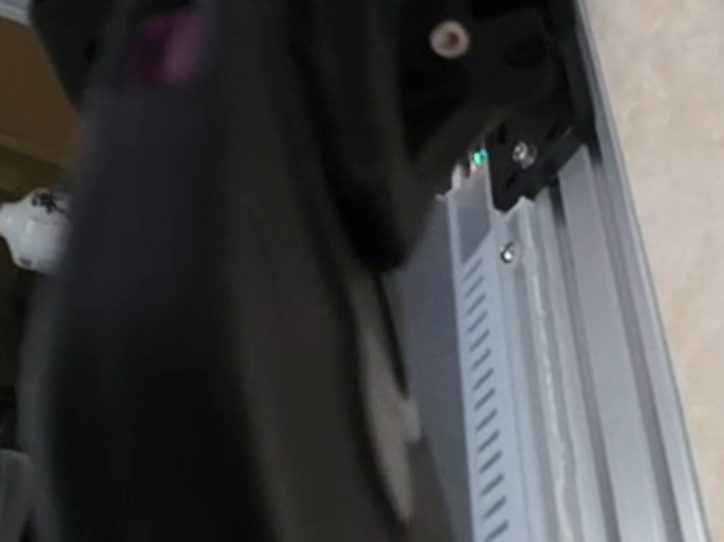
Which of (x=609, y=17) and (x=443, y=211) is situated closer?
(x=609, y=17)

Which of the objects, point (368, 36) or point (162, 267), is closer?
point (162, 267)

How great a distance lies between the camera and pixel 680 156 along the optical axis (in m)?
0.396

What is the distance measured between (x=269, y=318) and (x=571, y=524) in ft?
1.138

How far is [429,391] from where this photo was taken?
1.721ft

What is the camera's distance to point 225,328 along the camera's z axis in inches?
2.18

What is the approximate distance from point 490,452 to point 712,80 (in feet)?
0.596

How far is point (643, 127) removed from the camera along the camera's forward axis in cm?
42.6

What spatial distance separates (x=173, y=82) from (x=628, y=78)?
0.398 metres

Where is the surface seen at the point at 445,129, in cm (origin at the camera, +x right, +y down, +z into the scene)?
(1.4, -2.4, 17.8)

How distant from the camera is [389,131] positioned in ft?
0.448

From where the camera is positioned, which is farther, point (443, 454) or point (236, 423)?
point (443, 454)

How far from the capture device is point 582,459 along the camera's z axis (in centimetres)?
39.5

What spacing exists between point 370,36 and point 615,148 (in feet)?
1.057

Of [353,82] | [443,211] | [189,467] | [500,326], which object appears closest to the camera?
[189,467]

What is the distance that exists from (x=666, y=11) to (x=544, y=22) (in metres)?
0.260

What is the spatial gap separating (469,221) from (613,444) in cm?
18.7

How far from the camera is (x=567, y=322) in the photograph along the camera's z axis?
0.433m

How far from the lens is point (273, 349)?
0.062 meters

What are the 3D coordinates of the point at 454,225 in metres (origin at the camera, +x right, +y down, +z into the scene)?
(0.048, -0.024, 0.558)

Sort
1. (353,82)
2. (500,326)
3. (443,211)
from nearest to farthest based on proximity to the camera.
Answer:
(353,82) → (500,326) → (443,211)

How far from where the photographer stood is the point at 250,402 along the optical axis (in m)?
0.054

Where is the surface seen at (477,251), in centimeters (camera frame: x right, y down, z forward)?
(5.7, -1.0, 52.3)
